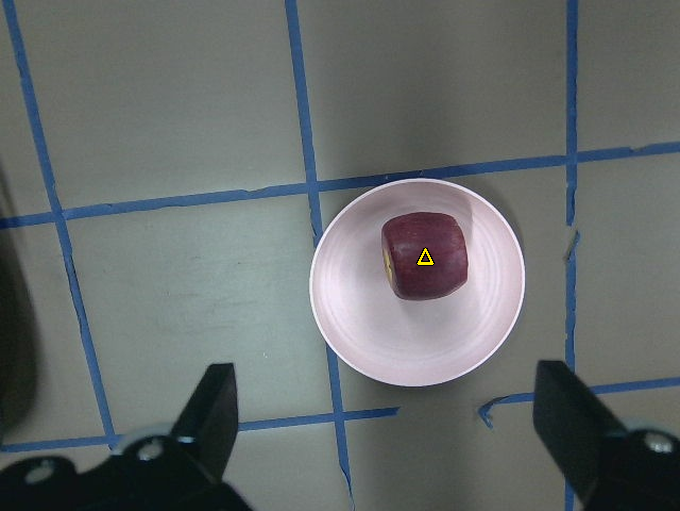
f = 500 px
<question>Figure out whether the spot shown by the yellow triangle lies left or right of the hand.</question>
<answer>The spot shown by the yellow triangle? right.</answer>
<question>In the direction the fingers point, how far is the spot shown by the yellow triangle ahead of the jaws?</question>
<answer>243 mm more.</answer>
